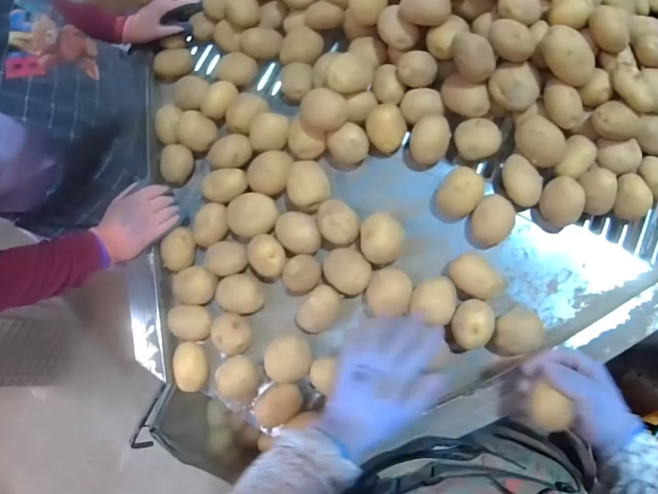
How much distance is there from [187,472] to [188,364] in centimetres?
94.5

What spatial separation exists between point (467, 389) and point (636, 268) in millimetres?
290

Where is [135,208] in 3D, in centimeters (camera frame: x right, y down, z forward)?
(-27.8, -5.7, 63.0)

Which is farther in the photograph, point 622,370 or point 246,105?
point 622,370

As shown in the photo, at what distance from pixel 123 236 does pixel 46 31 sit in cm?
31.6

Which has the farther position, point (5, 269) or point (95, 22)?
point (95, 22)

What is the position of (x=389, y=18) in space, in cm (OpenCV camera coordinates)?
(8.6, -30.7, 56.9)

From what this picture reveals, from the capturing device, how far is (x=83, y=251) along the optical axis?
1.970 feet

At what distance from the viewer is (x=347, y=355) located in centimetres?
52.3

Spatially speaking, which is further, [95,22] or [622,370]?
[622,370]

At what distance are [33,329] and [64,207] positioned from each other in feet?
3.44

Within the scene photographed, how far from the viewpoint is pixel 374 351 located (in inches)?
19.92

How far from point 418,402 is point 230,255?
12.98 inches

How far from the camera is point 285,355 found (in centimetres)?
59.2

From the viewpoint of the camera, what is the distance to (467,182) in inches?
21.82

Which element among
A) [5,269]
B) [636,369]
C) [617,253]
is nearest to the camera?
[5,269]

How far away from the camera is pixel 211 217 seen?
642 millimetres

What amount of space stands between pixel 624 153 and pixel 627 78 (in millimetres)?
99

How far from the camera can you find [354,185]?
65.2 cm

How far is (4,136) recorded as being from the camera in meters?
0.41

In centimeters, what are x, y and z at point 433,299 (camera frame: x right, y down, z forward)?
(12.8, 6.2, 55.5)

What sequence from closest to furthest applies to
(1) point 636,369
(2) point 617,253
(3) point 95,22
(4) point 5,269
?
(4) point 5,269
(2) point 617,253
(3) point 95,22
(1) point 636,369

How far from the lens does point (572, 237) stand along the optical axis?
57.0cm
